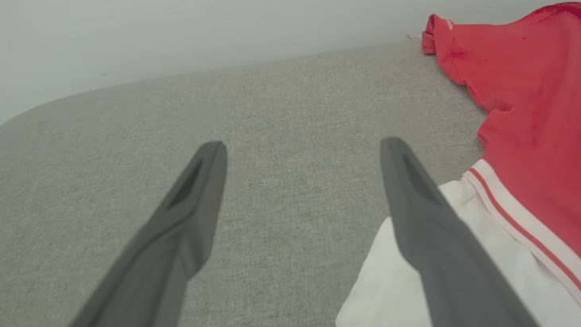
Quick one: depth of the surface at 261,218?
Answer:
25 cm
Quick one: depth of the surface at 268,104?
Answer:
35 cm
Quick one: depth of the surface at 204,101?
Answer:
37 cm
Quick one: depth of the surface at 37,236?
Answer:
28 cm
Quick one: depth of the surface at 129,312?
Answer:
7 cm
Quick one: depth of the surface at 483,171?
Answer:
23 cm
